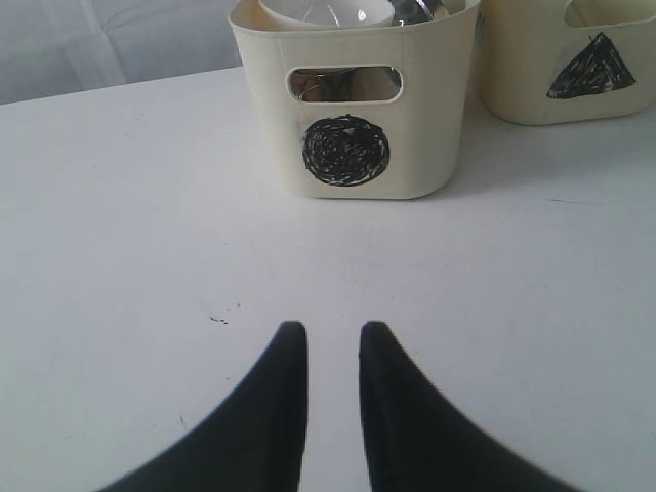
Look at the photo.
Say which is nearer to the lens: the circle bin at [355, 112] or point [199, 68]. the circle bin at [355, 112]
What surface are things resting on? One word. Table
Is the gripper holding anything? No, the gripper is empty.
How much distance lies between point [119, 113] and the circle bin at [355, 112], point to point? A rough figure will do. Write numbers in words. forty centimetres
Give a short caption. Two cream bins with black scribbled shapes
